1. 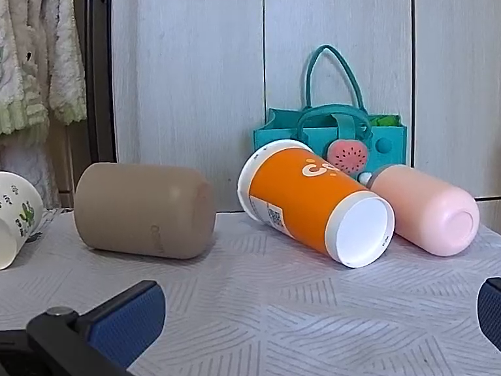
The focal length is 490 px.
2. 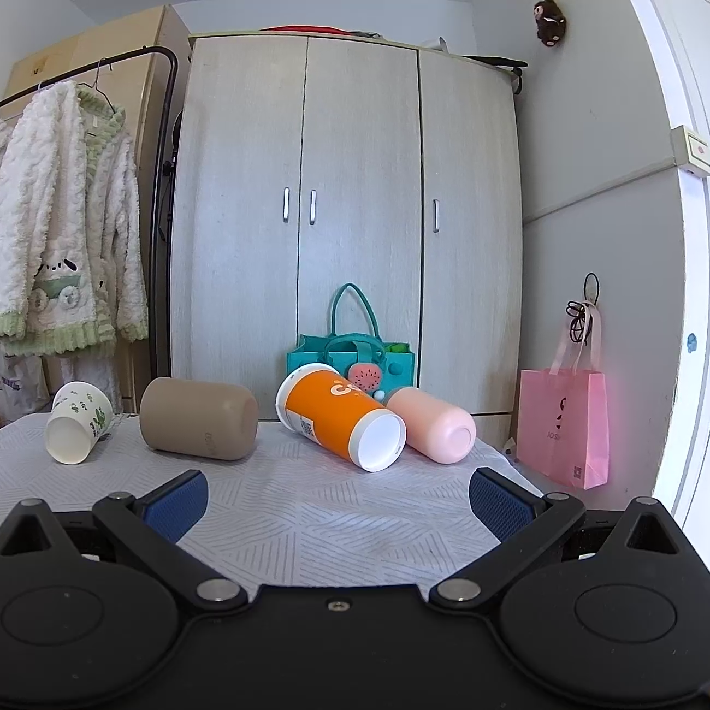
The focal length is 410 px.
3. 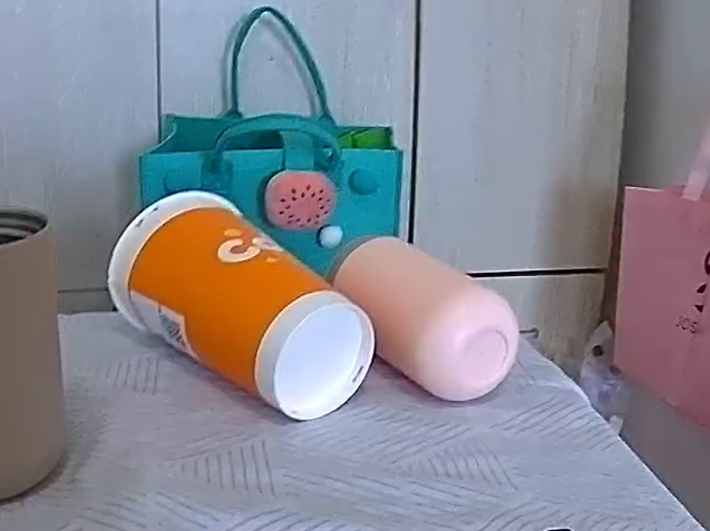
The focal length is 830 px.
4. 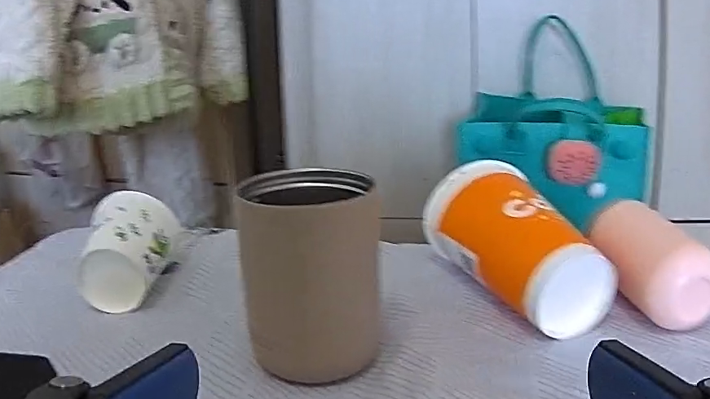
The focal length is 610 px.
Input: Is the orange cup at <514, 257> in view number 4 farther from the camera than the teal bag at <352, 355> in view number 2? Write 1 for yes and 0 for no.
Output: 0
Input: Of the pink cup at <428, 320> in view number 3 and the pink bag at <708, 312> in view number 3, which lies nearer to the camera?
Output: pink cup
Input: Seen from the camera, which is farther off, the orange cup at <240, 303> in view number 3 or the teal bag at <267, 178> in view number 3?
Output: teal bag
